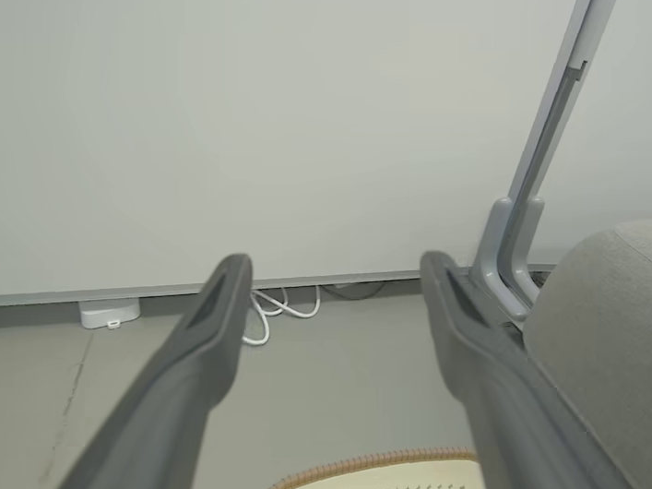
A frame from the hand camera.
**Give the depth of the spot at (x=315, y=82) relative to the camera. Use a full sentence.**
The estimated depth of the spot at (x=315, y=82) from the camera is 64.1 cm.

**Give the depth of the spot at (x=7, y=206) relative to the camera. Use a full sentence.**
The estimated depth of the spot at (x=7, y=206) from the camera is 63.3 cm.

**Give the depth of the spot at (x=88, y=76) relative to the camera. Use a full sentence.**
The estimated depth of the spot at (x=88, y=76) from the camera is 57.0 cm.

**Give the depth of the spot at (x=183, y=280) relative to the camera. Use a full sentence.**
The estimated depth of the spot at (x=183, y=280) from the camera is 76.7 cm.

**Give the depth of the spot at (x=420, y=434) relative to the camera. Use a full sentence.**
The estimated depth of the spot at (x=420, y=434) from the camera is 65.8 cm.

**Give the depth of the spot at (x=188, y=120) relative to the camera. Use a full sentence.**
The estimated depth of the spot at (x=188, y=120) from the camera is 62.8 cm.

